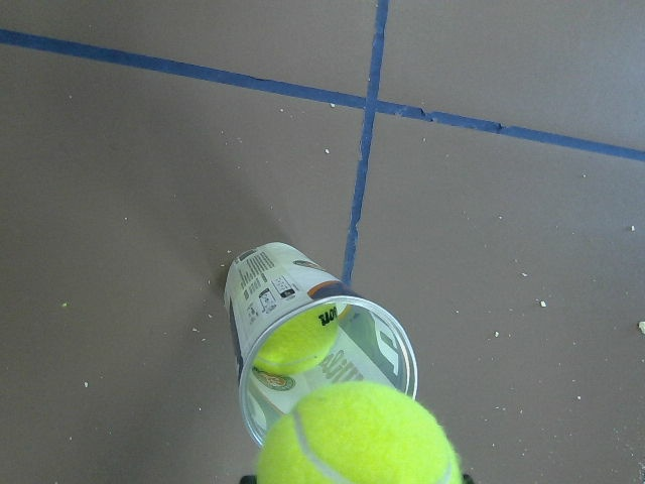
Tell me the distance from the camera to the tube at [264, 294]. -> ~23.3 centimeters
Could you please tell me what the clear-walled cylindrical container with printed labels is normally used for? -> Storing tennis balls
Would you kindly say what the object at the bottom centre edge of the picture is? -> A tennis ball
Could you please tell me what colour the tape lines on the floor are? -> The tape lines on the floor are blue.
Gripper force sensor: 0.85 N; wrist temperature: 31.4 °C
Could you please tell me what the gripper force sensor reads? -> 0.85 N
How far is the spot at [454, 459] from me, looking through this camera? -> ~15.4 centimeters
